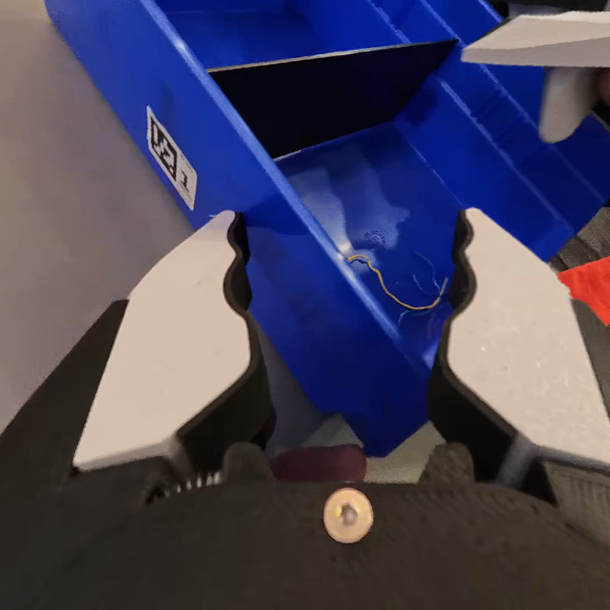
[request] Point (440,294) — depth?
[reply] 24 centimeters
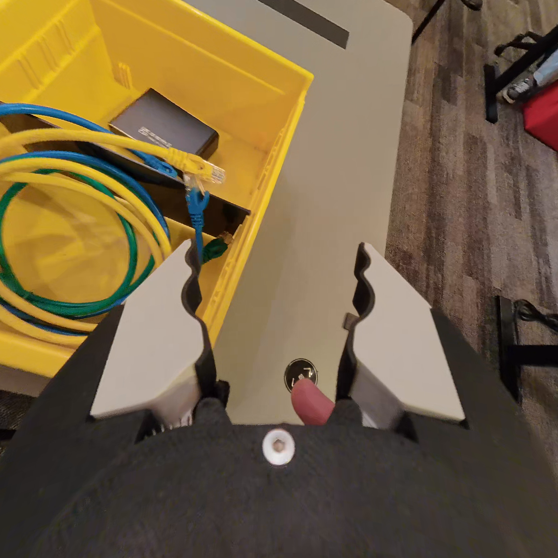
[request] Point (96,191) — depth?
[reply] 17 centimeters
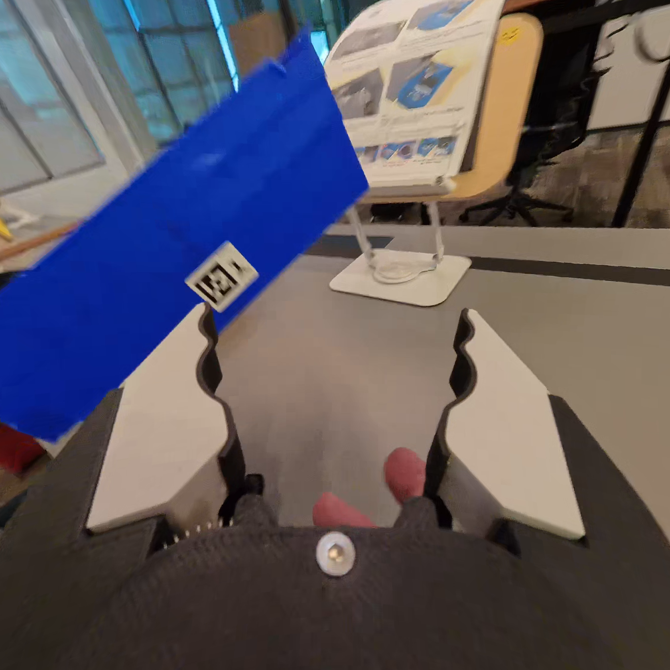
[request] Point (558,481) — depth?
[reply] 6 centimeters
